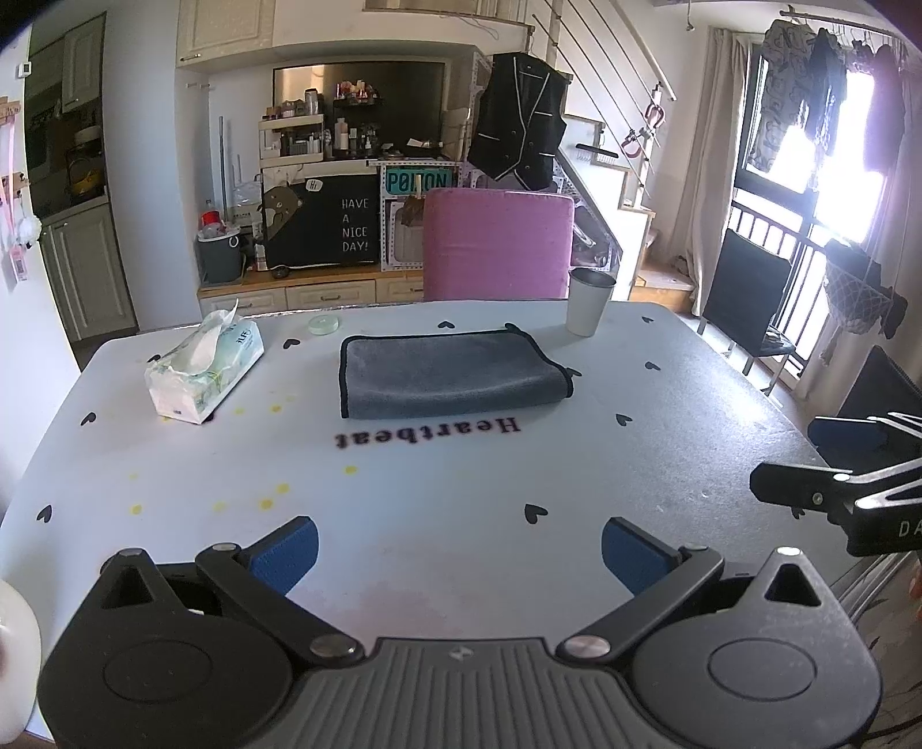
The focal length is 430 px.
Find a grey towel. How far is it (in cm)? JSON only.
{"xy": [491, 370], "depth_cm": 58.0}
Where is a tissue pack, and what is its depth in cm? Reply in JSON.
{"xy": [196, 375], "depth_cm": 45.1}
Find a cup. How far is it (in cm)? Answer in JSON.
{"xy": [590, 287], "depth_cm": 64.5}
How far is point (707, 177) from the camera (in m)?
2.289
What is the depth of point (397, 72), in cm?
176.7
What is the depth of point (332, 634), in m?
0.064
